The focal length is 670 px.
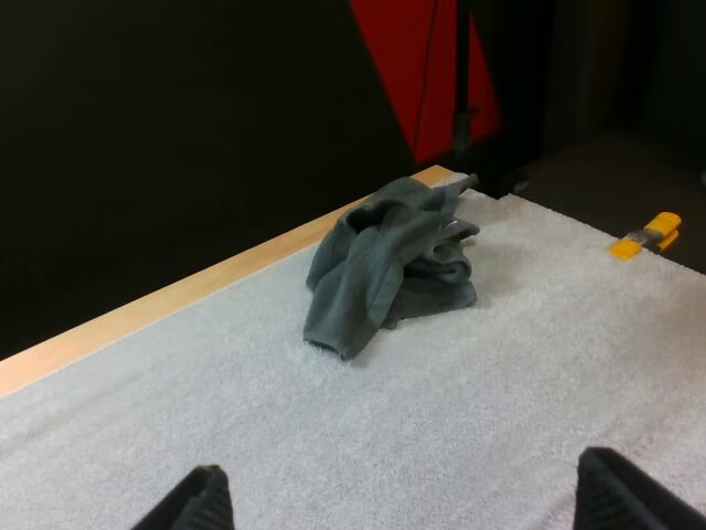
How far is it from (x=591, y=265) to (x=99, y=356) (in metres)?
0.52

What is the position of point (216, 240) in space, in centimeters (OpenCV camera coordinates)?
(-26.9, -6.5, 119.8)

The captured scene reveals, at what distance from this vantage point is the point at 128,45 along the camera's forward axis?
3.195 feet

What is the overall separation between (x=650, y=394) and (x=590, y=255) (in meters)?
0.21

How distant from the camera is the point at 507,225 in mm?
813

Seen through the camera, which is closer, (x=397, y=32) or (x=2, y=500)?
(x=2, y=500)

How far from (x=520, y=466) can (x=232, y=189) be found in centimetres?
80.4

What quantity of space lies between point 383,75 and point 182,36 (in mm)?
428

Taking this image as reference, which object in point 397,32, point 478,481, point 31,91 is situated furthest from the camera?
point 397,32

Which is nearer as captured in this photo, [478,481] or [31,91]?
[478,481]

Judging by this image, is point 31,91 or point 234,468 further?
point 31,91

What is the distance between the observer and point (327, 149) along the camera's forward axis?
1.29 metres

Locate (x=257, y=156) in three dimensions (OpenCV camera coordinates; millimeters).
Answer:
(-196, -214, 1196)

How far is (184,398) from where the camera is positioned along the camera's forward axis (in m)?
0.60

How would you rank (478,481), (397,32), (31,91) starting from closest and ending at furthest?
(478,481), (31,91), (397,32)

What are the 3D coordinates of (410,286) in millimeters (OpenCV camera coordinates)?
(46, 10, 713)

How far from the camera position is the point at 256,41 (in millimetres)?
1108

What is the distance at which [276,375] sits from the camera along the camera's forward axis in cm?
62.2

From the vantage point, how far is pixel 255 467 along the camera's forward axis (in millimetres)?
534

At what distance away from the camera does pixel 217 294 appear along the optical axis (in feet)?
2.37

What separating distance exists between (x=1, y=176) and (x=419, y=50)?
2.620 ft

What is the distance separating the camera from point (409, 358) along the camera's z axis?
63.5 cm

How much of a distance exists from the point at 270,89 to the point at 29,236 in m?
0.45
